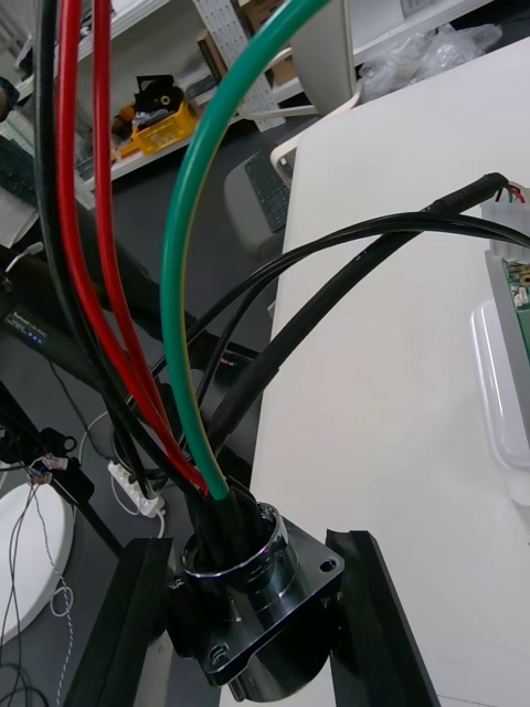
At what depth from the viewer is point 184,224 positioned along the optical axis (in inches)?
2.91

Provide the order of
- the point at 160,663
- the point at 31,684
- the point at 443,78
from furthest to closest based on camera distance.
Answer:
the point at 31,684 > the point at 443,78 > the point at 160,663

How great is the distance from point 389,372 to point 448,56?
2.108 metres

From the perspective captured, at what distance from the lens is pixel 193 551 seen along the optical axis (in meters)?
0.096

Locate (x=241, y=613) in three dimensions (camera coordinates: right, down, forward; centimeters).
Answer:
(-0.4, 5.3, 8.6)

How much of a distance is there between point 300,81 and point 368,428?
3.473 ft

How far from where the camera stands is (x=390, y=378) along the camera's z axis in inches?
18.93

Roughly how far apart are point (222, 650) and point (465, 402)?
0.403 meters

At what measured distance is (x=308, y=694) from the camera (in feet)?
1.173

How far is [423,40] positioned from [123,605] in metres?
2.691

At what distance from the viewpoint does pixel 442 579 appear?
35.6 cm

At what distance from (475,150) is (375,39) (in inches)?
82.55

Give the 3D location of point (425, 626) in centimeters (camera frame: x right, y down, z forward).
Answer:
(13.2, 22.2, 34.5)

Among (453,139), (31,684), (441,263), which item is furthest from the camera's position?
(31,684)

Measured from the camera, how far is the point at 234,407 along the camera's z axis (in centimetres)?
10.3

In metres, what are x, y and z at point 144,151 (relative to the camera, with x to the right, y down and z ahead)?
(-0.750, -1.281, 2.755)

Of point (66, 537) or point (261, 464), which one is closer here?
point (261, 464)

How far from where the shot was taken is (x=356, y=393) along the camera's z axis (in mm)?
492

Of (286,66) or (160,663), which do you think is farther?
(286,66)

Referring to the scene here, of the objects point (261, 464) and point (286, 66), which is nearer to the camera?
point (261, 464)

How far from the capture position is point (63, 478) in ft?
2.156

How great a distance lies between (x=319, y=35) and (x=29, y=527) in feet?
6.092

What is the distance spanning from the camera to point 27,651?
1403 mm
